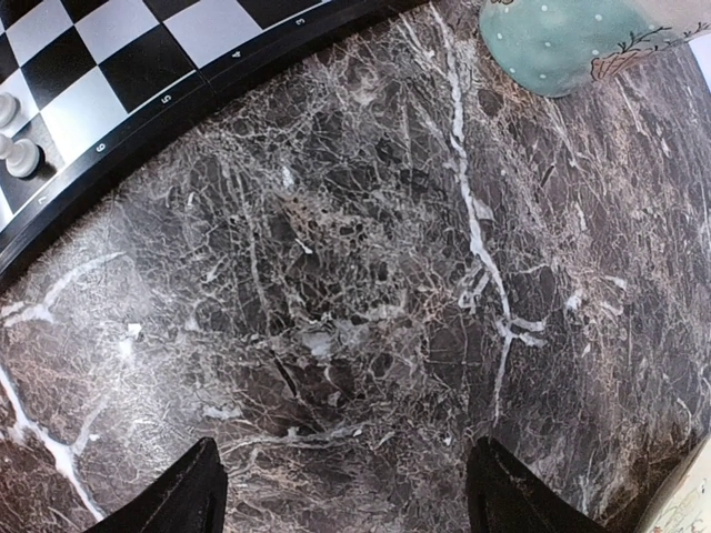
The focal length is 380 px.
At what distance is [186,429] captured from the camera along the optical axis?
13.9 cm

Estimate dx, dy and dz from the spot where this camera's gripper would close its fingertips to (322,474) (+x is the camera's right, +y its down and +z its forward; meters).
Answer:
(-0.010, 0.039, 0.056)

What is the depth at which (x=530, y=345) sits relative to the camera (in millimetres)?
173

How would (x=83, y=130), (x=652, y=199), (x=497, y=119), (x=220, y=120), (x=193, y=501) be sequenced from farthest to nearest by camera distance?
(x=652, y=199) > (x=497, y=119) > (x=220, y=120) > (x=83, y=130) > (x=193, y=501)

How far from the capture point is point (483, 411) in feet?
0.546

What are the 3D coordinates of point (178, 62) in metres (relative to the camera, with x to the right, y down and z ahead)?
(-0.067, -0.082, 0.128)

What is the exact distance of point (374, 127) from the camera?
6.32 inches

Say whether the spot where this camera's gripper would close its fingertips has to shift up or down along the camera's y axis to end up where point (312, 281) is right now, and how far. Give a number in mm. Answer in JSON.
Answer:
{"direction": "up", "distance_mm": 46}

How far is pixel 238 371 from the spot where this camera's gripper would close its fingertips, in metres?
0.068

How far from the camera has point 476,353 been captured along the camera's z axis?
0.166 meters

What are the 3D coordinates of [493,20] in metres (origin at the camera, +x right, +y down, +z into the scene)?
(0.078, -0.129, 0.160)

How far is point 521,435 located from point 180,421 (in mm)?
165

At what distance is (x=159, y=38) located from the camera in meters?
0.126

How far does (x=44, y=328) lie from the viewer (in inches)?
5.01

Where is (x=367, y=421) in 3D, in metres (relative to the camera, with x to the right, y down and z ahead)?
(0.009, 0.066, 0.155)

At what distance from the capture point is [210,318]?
14.3cm

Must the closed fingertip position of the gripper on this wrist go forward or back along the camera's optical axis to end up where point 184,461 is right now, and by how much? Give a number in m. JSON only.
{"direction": "back", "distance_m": 0.017}

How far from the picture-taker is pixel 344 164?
0.157 meters

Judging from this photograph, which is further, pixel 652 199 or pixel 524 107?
pixel 652 199

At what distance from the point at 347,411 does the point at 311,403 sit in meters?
0.016

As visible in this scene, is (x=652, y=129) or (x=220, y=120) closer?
(x=220, y=120)

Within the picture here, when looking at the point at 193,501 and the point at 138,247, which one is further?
the point at 138,247

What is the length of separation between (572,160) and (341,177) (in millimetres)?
136

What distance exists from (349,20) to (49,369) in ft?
0.663

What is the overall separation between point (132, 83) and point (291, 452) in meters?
0.166

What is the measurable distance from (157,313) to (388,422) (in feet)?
0.353

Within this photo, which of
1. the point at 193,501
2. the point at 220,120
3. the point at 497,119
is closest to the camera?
the point at 193,501
